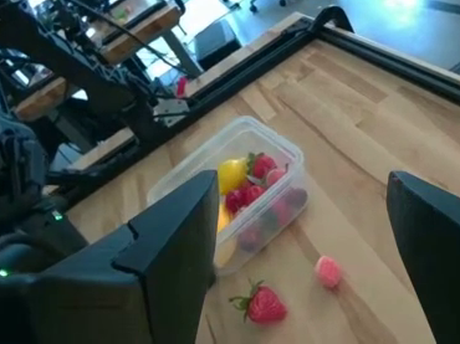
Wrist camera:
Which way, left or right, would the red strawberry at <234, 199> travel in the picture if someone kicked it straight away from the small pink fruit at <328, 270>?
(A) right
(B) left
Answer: (B)
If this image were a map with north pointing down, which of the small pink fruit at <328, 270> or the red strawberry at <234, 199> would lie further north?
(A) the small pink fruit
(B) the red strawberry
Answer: (A)
